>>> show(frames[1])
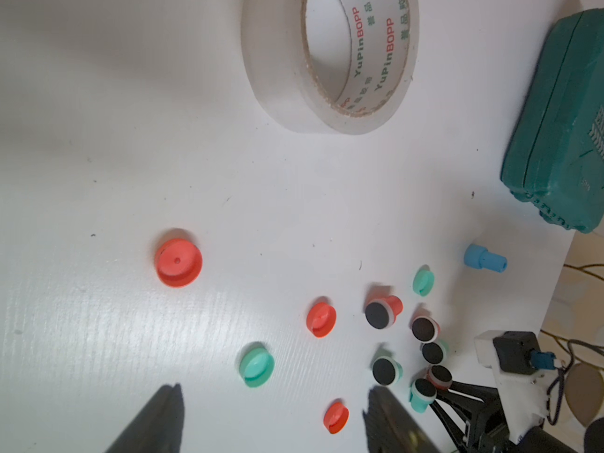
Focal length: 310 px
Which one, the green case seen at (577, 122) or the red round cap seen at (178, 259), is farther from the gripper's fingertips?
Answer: The green case.
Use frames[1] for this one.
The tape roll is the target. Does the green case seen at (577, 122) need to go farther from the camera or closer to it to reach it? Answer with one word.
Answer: Closer.
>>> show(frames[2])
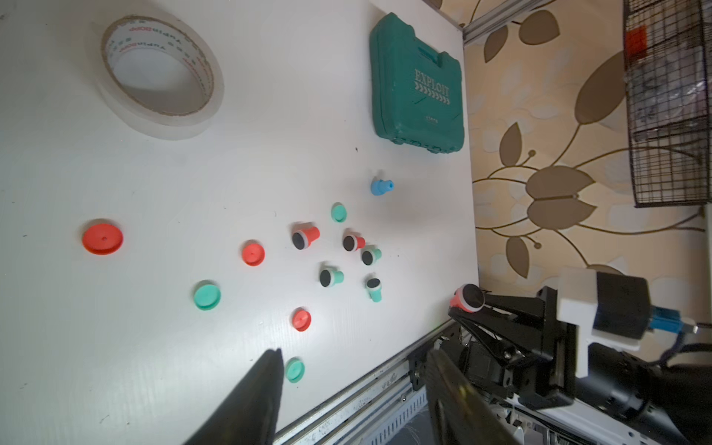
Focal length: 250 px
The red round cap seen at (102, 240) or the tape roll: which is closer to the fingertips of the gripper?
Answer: The red round cap.
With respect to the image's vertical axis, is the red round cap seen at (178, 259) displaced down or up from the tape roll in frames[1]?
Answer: Down.
